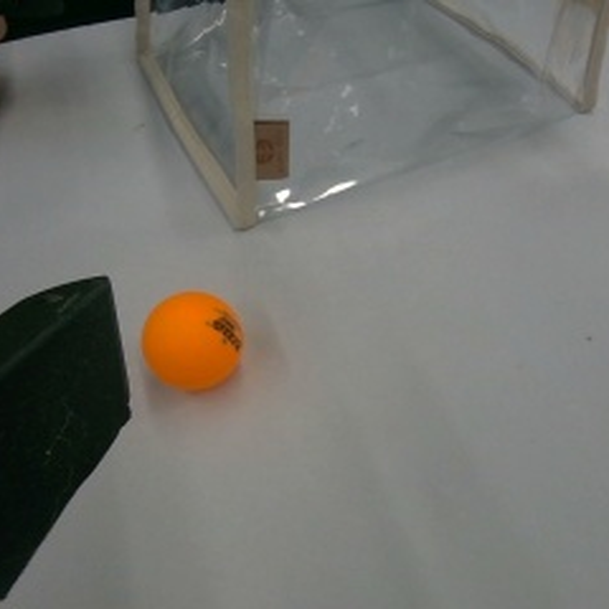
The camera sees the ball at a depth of 21.0 cm.
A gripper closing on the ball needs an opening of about 3.8 cm.
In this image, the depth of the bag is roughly 25.5 cm.
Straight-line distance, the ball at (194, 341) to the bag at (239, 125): 10.7 cm.
